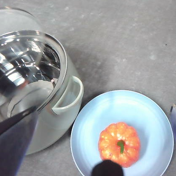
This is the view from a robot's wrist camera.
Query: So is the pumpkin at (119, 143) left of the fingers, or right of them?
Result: right
